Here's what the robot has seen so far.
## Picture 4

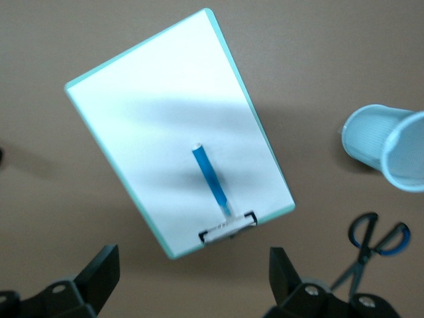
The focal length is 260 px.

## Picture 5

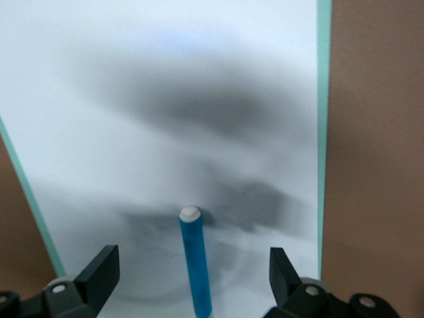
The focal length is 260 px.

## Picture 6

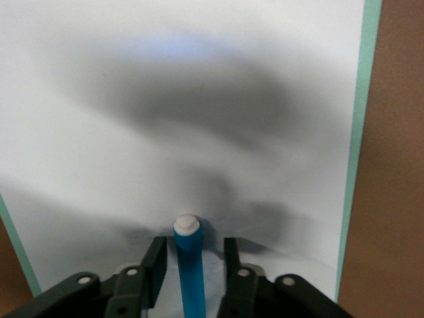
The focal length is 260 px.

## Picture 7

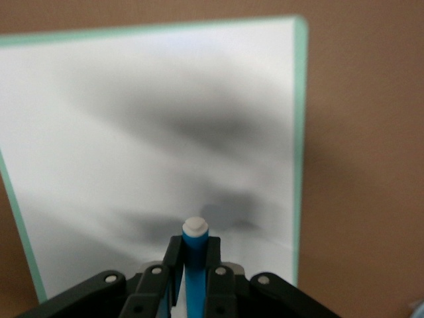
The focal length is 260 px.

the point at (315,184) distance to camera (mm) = 188
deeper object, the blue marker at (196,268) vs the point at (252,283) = blue marker at (196,268)
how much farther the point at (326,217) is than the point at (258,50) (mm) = 30
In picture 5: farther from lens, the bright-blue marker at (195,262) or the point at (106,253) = bright-blue marker at (195,262)
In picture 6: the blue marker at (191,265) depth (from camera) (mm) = 154
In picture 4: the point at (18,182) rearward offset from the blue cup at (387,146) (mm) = 120
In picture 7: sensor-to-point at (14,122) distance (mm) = 181
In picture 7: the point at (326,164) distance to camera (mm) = 184
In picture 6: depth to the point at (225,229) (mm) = 159
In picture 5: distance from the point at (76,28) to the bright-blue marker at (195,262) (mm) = 175
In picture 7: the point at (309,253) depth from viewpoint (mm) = 203
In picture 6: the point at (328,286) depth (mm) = 170
